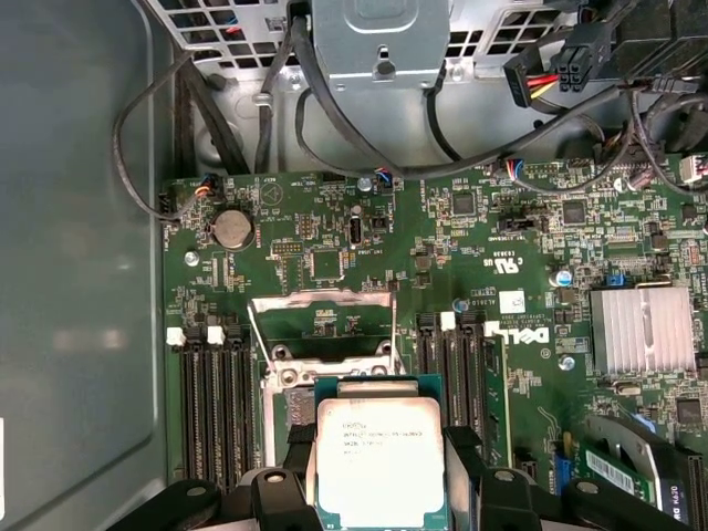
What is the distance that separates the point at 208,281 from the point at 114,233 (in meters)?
0.053

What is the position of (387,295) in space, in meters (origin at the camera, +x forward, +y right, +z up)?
(0.231, 0.018, -0.013)

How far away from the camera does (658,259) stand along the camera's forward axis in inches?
8.92

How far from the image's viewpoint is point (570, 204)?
0.230 metres

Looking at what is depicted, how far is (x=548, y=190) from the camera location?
0.725 ft

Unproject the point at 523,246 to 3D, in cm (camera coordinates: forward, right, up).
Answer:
(23.0, 9.0, 1.3)

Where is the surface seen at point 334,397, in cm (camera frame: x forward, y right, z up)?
(14.7, -0.6, -4.3)

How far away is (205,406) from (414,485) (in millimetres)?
133

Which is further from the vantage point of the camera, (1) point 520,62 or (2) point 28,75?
(1) point 520,62

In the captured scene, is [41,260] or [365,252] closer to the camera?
[41,260]

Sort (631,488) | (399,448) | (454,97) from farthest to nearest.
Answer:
(454,97) → (631,488) → (399,448)

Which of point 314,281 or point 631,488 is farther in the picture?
point 314,281

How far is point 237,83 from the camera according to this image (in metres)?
0.258

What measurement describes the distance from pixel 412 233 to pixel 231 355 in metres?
0.114

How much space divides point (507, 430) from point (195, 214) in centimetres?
19.4

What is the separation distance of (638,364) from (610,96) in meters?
0.132

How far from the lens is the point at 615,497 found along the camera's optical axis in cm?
9.4

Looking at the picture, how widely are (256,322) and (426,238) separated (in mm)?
100

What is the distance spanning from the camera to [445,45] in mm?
154

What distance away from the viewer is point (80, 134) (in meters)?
0.174

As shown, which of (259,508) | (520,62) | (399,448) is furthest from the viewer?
(520,62)

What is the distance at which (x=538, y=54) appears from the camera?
19.5 cm

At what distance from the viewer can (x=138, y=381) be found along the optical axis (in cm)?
21.1
